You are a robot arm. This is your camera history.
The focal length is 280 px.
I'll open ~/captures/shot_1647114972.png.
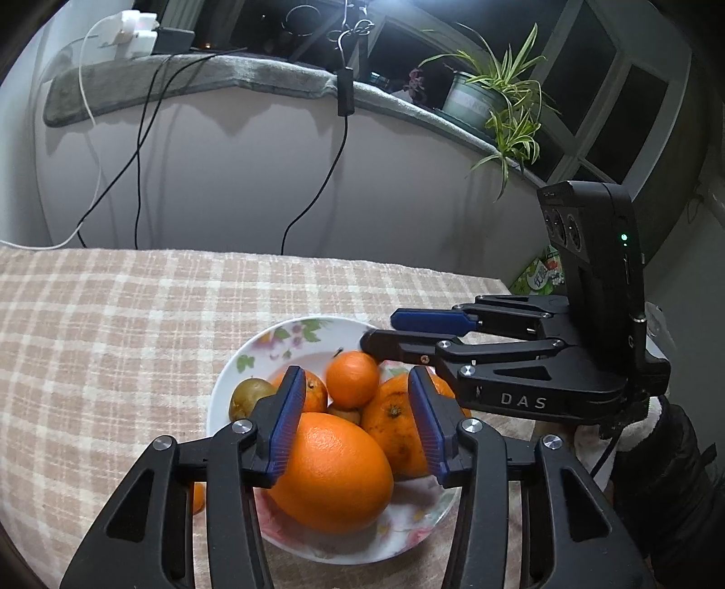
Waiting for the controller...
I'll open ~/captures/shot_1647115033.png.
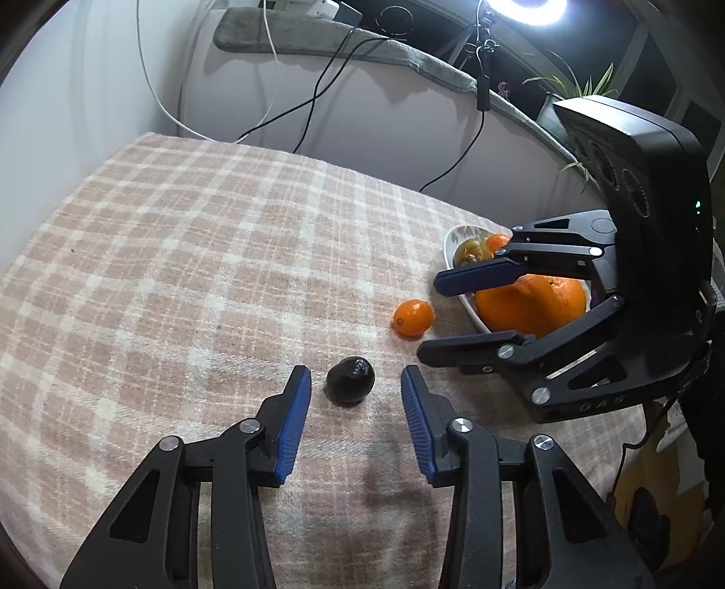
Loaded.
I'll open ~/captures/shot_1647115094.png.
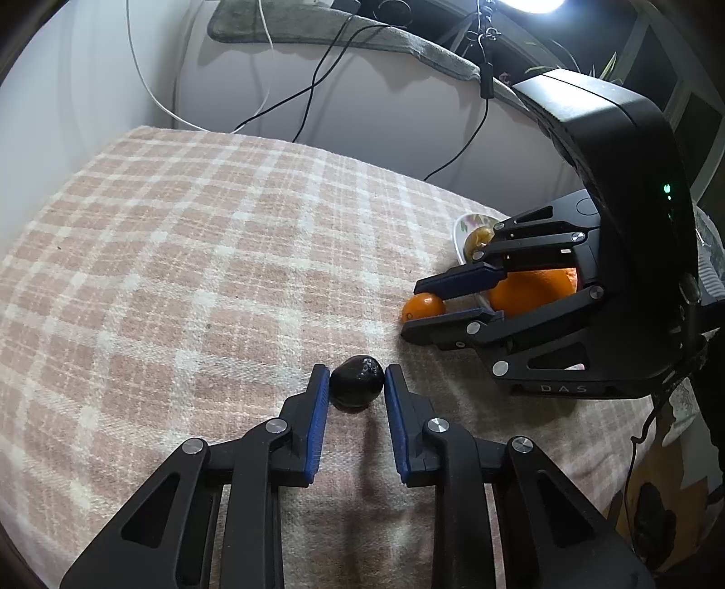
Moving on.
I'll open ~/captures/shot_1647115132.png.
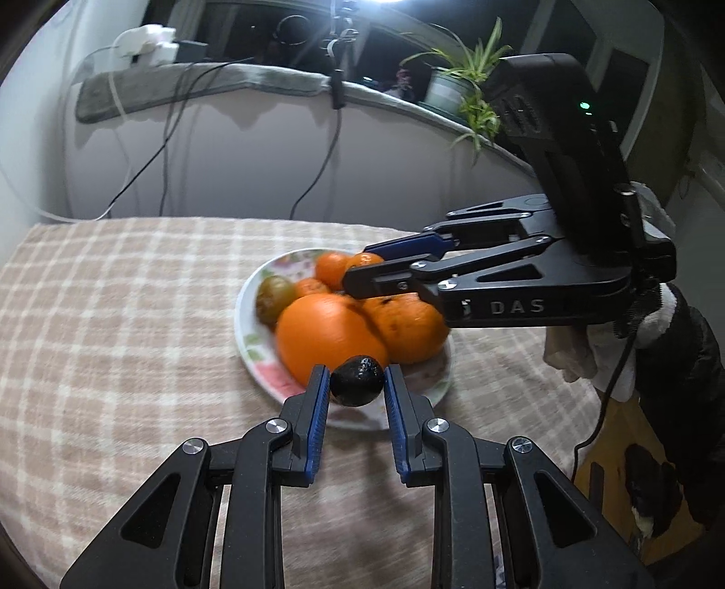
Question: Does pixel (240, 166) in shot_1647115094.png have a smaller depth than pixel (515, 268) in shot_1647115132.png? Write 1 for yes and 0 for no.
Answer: 0

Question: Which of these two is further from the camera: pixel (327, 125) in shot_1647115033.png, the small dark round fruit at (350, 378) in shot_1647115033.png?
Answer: pixel (327, 125) in shot_1647115033.png

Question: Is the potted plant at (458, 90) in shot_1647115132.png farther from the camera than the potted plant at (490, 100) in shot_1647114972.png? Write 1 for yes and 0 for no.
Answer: 1

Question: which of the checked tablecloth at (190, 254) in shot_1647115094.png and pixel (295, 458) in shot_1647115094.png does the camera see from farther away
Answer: checked tablecloth at (190, 254) in shot_1647115094.png

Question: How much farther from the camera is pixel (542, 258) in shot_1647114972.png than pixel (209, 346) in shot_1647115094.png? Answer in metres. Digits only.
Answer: 0.593

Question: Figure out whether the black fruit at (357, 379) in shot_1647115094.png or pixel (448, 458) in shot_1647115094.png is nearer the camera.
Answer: pixel (448, 458) in shot_1647115094.png

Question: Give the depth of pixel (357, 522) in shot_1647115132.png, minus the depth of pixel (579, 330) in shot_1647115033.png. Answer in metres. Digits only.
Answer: 0.045

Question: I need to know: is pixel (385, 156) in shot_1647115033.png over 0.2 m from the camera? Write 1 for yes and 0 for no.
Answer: 1

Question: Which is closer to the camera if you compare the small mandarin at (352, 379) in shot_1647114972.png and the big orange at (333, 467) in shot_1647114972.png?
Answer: big orange

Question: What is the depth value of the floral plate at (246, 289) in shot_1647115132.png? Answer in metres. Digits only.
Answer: 0.203

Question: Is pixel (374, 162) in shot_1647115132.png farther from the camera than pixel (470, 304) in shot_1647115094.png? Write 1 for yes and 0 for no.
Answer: 1

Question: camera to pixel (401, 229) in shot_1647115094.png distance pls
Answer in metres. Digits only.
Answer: 0.240

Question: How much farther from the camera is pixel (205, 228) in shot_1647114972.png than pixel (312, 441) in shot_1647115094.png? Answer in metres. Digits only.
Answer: 0.313

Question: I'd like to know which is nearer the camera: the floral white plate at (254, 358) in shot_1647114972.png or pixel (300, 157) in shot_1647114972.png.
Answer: floral white plate at (254, 358) in shot_1647114972.png

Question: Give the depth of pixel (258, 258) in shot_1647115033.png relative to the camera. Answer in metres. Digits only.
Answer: 0.185

